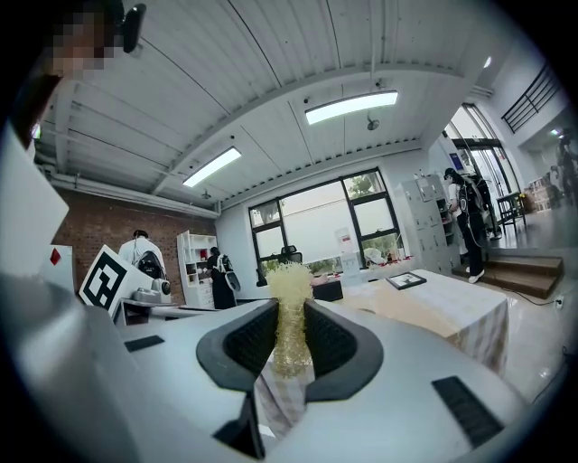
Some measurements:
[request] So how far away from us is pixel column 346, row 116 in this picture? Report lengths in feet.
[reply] ~5.7 feet.
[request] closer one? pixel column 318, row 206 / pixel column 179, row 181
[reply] Pixel column 179, row 181.
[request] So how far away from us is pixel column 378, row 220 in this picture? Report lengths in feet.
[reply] ~9.3 feet.
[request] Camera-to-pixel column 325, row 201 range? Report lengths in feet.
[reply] ~10.9 feet.
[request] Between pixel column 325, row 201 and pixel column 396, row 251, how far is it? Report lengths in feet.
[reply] ~6.8 feet.
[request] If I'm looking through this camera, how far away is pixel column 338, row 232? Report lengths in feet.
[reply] ~8.5 feet.
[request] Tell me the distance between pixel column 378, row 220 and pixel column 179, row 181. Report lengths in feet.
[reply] ~14.7 feet.
